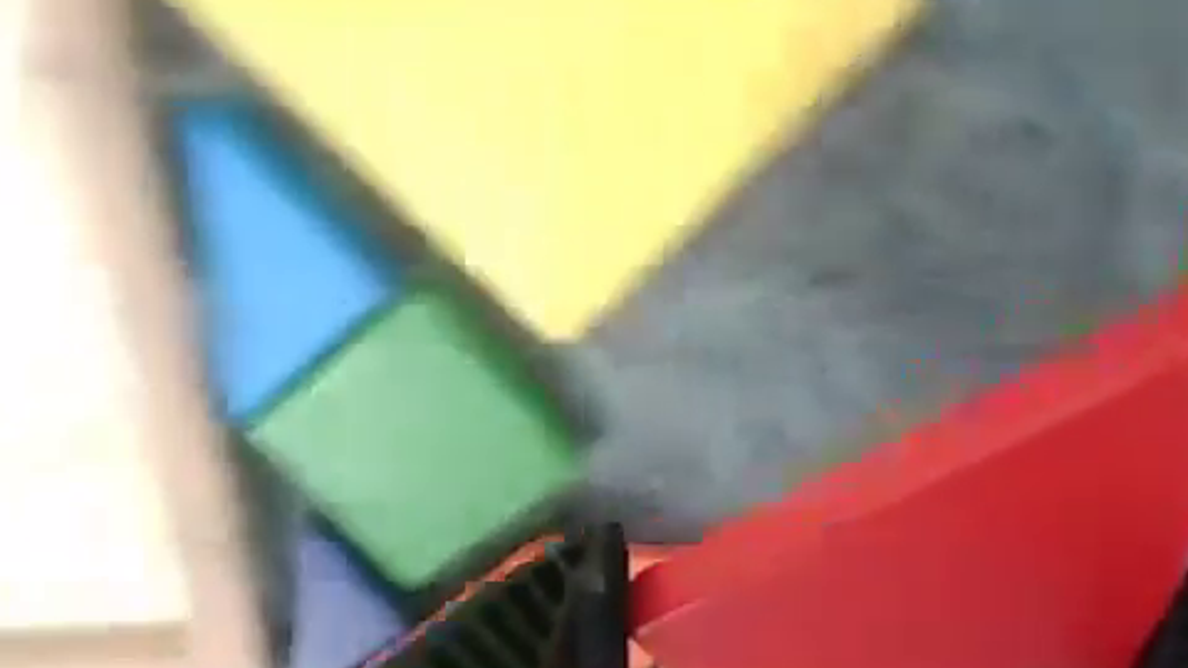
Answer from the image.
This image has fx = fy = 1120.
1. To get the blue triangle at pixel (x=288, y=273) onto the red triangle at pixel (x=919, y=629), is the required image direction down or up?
down
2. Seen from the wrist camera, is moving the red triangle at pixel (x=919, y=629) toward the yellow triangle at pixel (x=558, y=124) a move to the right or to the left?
left
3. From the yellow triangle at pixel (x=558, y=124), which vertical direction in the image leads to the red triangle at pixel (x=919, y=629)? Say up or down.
down
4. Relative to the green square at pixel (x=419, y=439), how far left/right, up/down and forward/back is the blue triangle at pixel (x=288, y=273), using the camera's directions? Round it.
left 2 centimetres, then up 2 centimetres, then back 1 centimetre
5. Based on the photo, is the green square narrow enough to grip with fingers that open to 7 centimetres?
yes
